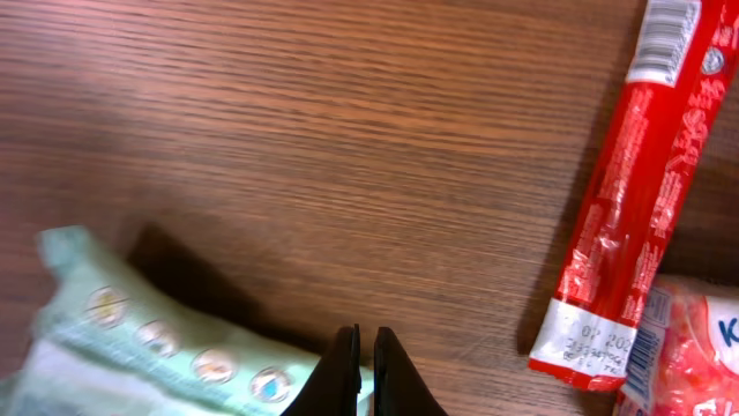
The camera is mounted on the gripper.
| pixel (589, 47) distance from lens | 14 cm |
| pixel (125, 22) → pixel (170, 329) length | 11 cm |
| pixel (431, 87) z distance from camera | 14 cm |
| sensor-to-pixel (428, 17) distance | 14 cm |
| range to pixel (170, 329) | 12 cm |
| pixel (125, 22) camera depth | 14 cm |
